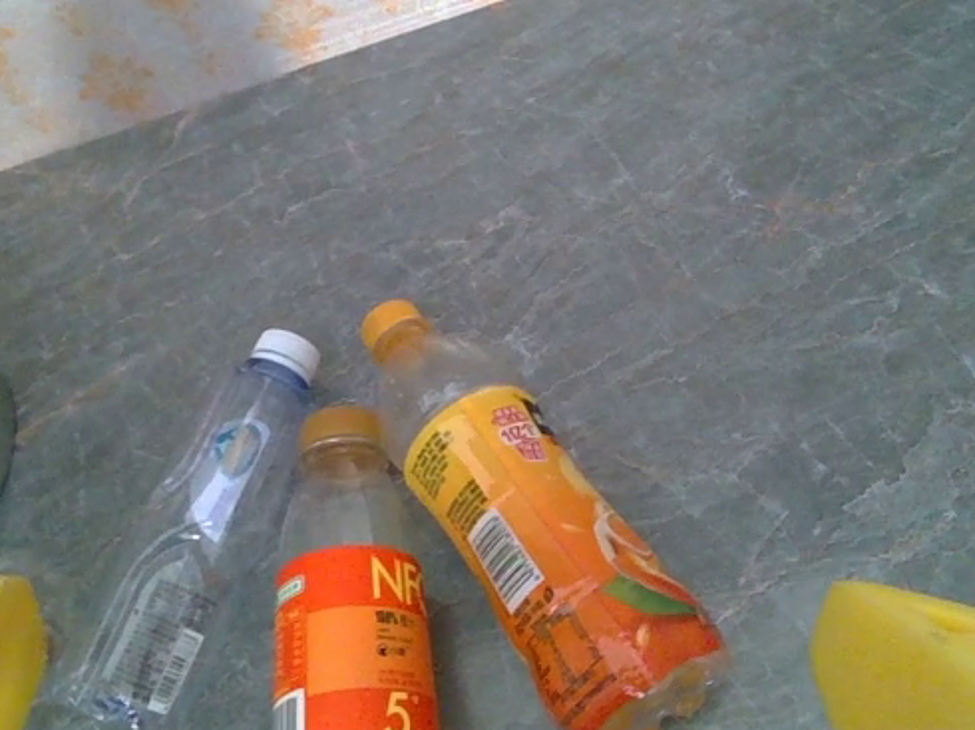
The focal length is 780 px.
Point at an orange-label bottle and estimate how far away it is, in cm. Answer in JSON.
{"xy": [353, 699], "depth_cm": 25.4}
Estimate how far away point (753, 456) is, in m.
0.325
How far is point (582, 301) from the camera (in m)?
0.394
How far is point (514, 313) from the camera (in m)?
0.401
